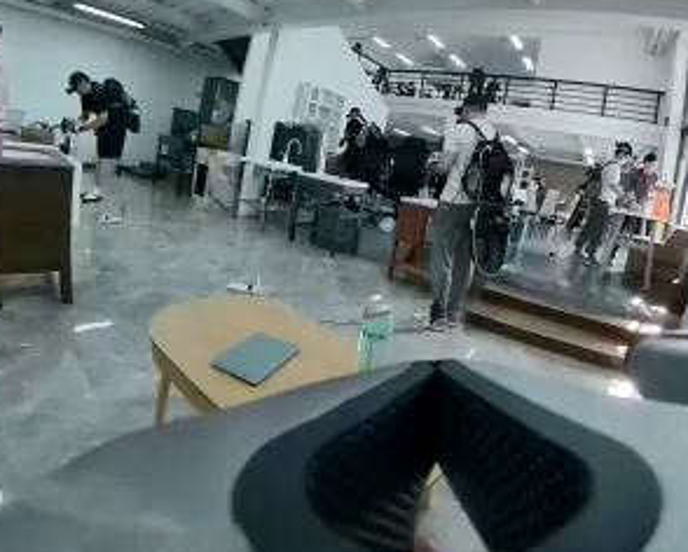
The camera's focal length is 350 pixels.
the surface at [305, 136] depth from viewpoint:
425 centimetres.
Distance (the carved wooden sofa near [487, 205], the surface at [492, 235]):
Not in view.
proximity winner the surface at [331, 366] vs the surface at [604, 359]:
The surface at [331, 366].
